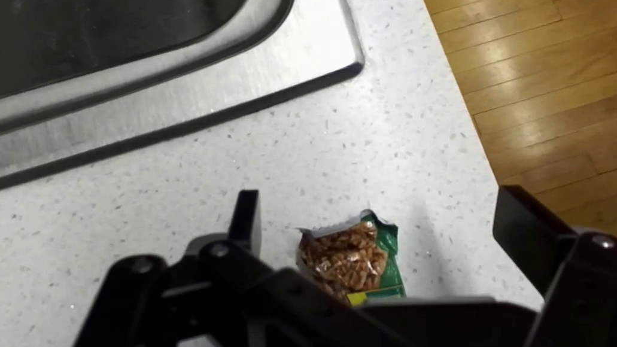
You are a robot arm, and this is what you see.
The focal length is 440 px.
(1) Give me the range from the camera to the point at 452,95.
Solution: roughly 0.231 m
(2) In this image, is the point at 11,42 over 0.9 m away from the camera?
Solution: no
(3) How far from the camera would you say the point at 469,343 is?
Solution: roughly 0.086 m
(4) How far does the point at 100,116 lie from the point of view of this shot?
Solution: roughly 0.223 m
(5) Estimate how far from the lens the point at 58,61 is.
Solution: roughly 0.369 m
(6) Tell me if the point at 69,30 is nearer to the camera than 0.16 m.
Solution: no
